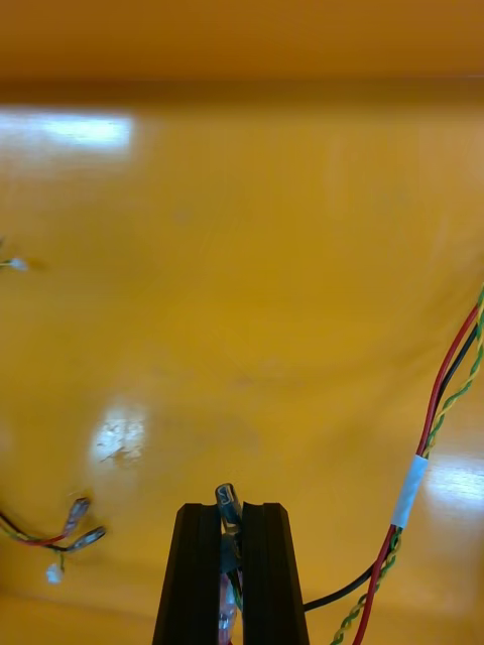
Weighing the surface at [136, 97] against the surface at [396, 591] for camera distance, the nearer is the surface at [136, 97].
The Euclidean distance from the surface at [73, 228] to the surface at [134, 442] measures 3.9 inches.
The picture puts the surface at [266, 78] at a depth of 5.0 inches.
